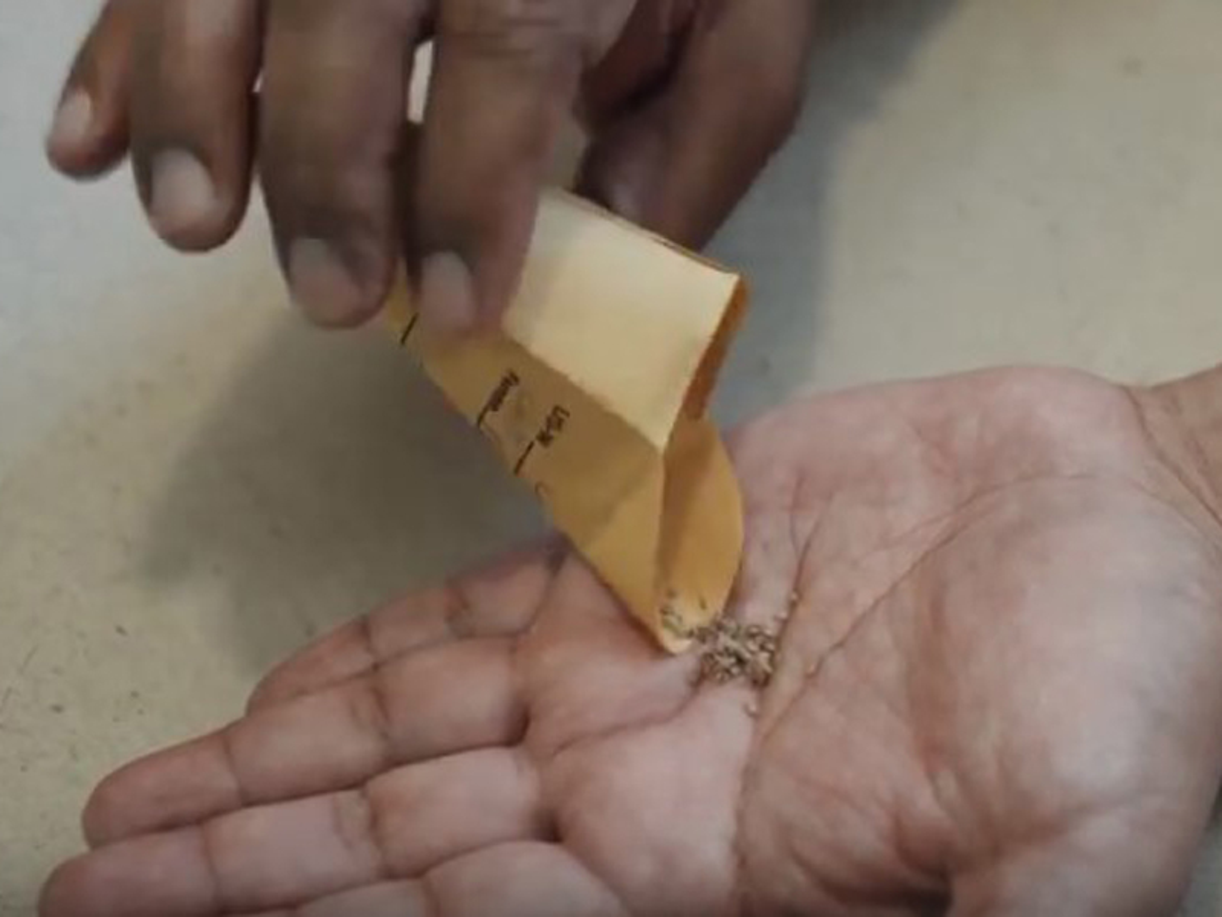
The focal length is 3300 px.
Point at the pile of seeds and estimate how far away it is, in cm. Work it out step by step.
Position in the image: (737, 653)
Endpoints: (697, 644), (775, 661)
Size in pixels = sqrt((775 - 697)^2 + (661 - 644)^2) = 80 px
Actual size ≈ 1.3 cm
Depth = focal length * actual size / size in pixels = 3300 * 1.3 / 80 = 53.6 cm
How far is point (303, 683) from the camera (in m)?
0.560
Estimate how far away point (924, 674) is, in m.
0.509
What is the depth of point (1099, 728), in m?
0.484
